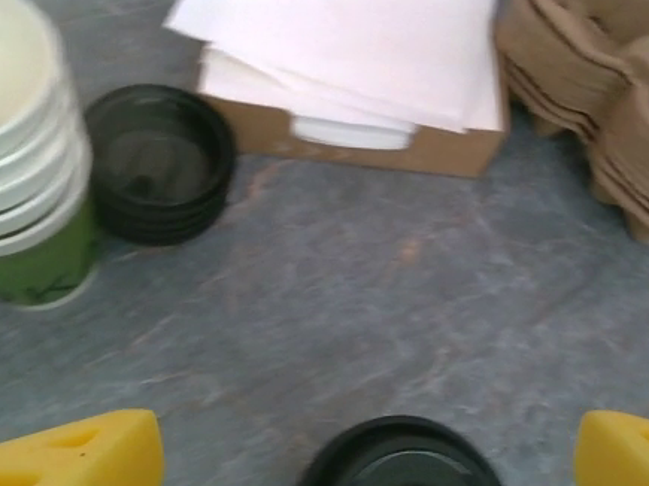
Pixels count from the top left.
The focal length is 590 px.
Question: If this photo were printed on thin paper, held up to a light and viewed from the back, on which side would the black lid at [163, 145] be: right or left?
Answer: right

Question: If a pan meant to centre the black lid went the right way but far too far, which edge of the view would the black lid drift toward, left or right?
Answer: right

